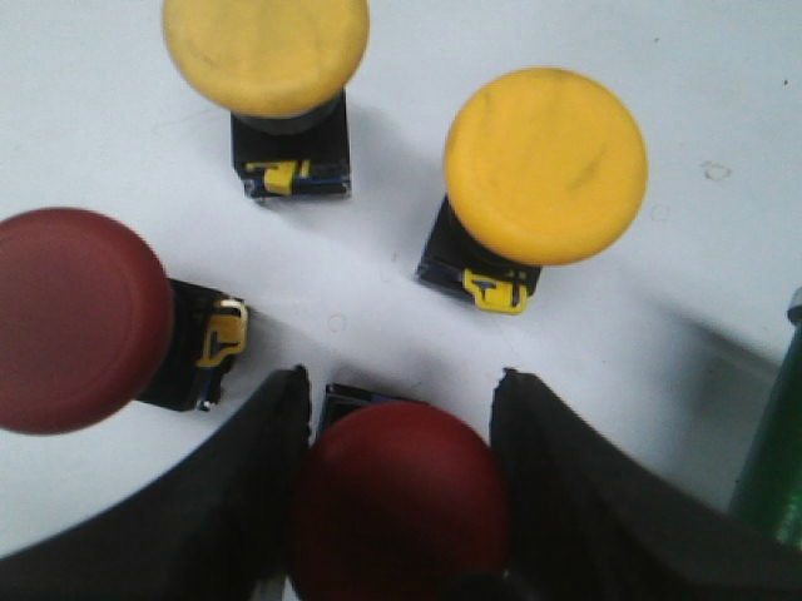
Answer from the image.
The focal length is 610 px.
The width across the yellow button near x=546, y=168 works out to 4cm.
